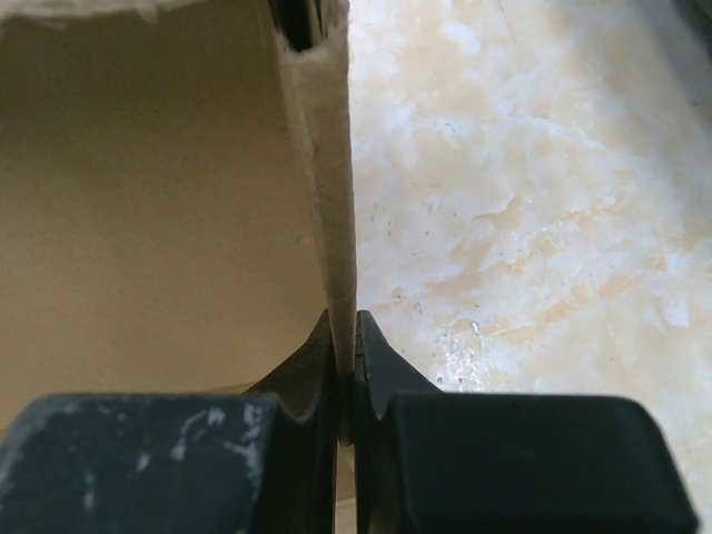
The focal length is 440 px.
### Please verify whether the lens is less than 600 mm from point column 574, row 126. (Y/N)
Y

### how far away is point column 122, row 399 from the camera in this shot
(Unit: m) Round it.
approx. 0.03 m

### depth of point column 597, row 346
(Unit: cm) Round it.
approx. 22 cm

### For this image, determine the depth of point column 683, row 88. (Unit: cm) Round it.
approx. 24 cm

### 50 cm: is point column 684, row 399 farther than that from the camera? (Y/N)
N

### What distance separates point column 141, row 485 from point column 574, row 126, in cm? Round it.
approx. 27 cm

